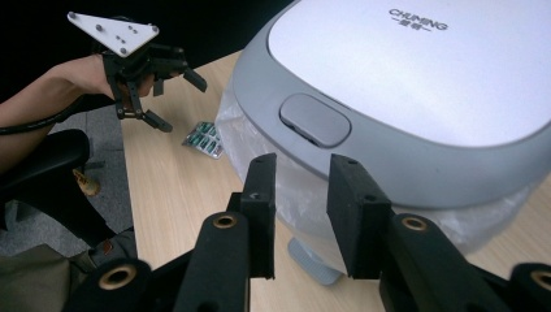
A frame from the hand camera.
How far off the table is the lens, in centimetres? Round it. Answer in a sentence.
The camera is at 36 cm.
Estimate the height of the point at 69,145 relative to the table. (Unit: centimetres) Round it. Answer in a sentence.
It's 4 cm up.
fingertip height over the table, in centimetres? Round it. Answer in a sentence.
The drop is 26 cm.
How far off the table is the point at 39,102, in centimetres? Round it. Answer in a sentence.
Its height is 12 cm.
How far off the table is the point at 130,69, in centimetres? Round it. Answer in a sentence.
Its height is 14 cm.
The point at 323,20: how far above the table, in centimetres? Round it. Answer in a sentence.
Its height is 25 cm.
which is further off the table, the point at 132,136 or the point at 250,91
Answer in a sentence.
It's the point at 250,91.
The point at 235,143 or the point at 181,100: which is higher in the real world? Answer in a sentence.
It's the point at 235,143.
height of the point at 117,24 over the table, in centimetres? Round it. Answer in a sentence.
It's 20 cm up.
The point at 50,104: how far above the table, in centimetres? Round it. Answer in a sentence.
Its height is 11 cm.
